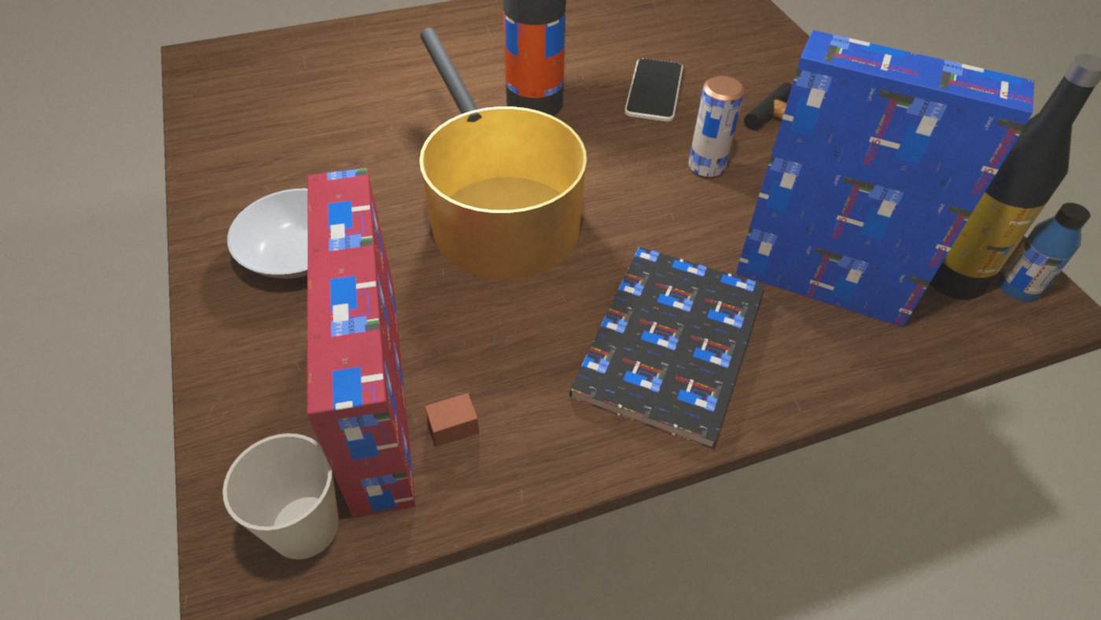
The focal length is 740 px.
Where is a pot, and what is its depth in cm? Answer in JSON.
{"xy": [501, 178], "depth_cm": 103.7}
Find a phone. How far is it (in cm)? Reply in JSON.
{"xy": [654, 90], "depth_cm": 117.4}
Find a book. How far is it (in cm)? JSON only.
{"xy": [670, 346], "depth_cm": 83.8}
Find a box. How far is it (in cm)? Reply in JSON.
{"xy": [878, 172], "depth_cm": 75.2}
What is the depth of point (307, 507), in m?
0.721
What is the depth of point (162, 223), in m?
2.060
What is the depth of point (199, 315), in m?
0.877
